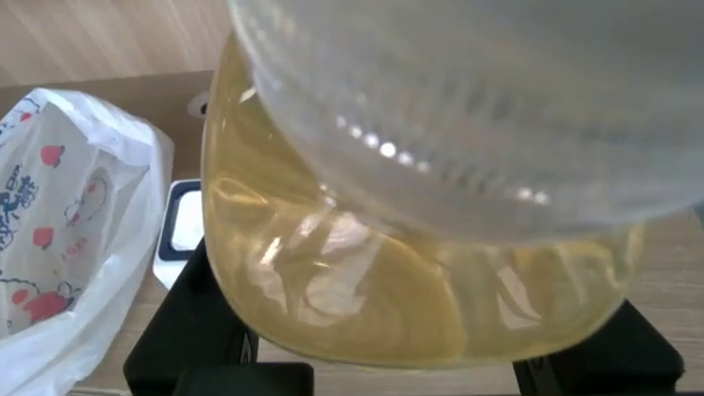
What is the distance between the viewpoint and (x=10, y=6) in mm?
543

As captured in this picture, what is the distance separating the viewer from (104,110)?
1.639 ft

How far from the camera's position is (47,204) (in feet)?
1.582

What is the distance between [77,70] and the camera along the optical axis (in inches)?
24.61

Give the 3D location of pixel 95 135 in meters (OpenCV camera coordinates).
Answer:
(-0.348, -0.085, 0.522)

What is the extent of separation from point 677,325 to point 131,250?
533 mm

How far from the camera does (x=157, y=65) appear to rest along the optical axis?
0.602 meters

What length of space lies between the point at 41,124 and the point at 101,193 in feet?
0.353

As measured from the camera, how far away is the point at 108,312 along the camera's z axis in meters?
0.402

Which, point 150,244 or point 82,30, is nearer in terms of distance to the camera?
point 150,244

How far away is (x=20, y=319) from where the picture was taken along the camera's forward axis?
1.374 ft

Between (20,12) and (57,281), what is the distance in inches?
15.80

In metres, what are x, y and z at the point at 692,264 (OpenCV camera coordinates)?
(0.331, 0.065, 0.403)

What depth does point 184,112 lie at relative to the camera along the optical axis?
58.0 centimetres

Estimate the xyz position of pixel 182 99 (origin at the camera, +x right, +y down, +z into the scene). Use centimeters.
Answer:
(-26.1, -15.1, 59.9)

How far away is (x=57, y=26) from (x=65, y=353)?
1.554ft

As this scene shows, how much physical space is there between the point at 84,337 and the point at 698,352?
56.3 centimetres

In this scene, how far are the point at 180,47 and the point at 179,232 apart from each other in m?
0.316

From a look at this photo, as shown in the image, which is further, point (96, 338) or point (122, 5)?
point (122, 5)

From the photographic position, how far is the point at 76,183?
51.5 cm

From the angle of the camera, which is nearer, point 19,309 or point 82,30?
point 19,309
